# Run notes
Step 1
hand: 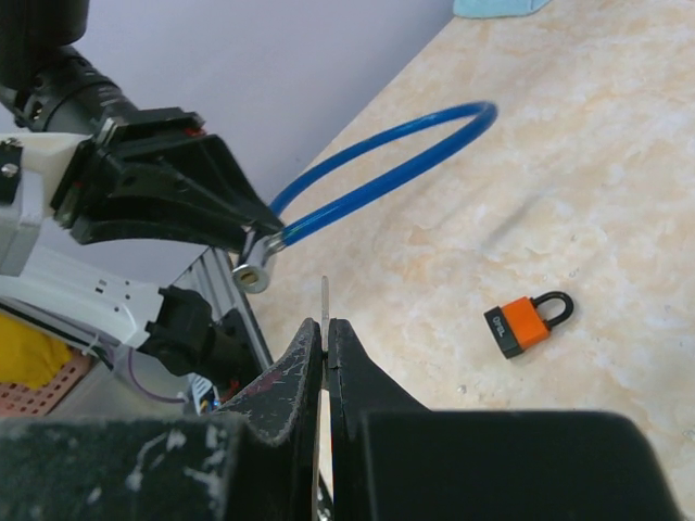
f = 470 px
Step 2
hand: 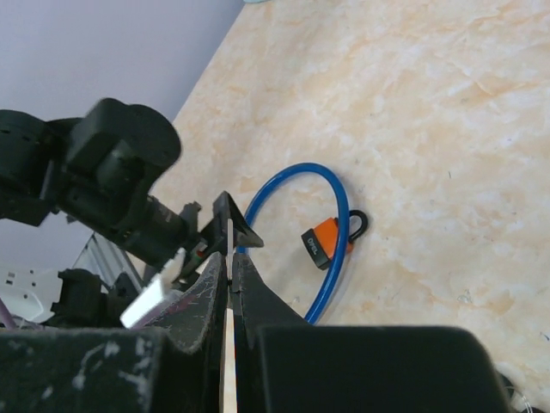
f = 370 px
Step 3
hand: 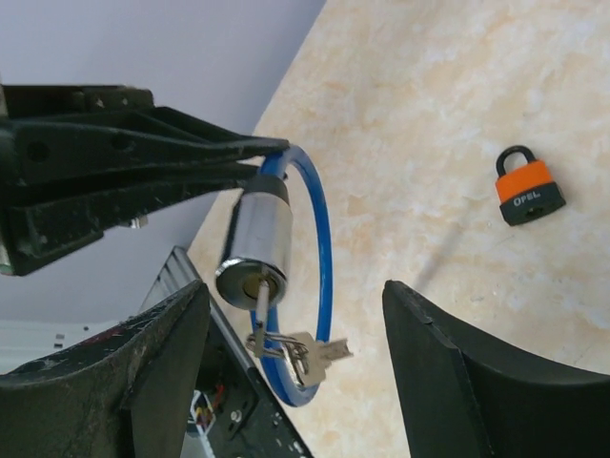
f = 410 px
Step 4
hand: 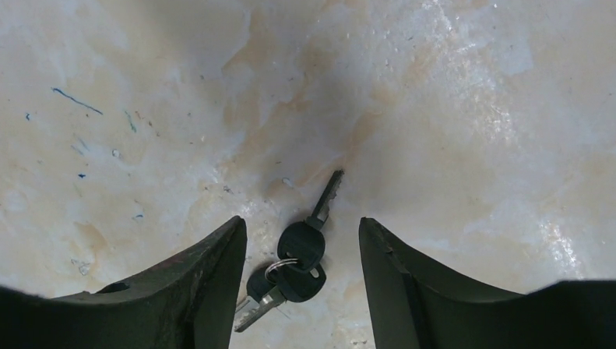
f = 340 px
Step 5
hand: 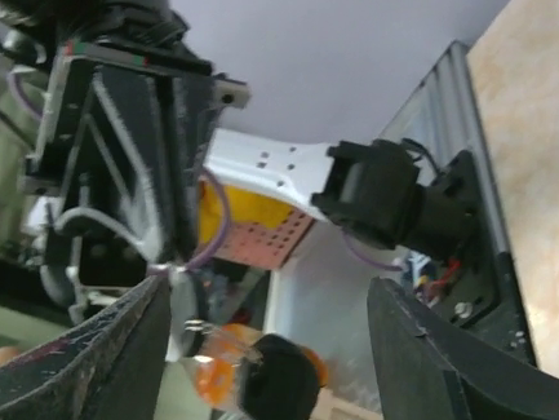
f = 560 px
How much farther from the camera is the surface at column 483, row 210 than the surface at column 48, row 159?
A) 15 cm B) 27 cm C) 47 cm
B) 27 cm
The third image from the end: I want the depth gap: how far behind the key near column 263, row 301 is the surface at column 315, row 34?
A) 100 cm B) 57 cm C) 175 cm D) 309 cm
B) 57 cm
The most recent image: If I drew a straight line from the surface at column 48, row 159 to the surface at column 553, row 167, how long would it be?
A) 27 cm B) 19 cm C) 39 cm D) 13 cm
C) 39 cm
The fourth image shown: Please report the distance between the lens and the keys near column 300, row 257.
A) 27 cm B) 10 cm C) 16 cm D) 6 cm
C) 16 cm
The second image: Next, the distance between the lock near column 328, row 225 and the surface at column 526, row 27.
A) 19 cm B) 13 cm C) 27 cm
C) 27 cm
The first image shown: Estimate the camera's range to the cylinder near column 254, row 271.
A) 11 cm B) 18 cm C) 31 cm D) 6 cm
C) 31 cm
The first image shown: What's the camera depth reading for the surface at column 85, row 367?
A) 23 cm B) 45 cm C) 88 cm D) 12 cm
C) 88 cm
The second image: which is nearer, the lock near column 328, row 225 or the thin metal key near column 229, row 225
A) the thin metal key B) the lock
A) the thin metal key
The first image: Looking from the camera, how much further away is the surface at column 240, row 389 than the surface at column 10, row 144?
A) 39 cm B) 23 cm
A) 39 cm
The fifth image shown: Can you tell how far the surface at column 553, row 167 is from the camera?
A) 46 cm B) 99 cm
A) 46 cm
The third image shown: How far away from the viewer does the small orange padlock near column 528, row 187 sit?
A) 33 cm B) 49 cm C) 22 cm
A) 33 cm
